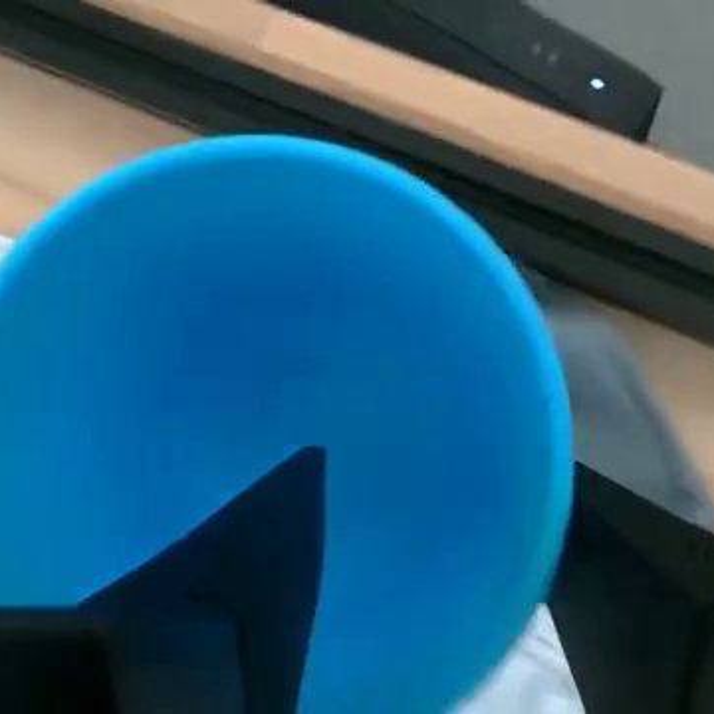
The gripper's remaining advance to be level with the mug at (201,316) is 1 cm.
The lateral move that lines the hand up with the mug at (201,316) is 4 cm to the left.
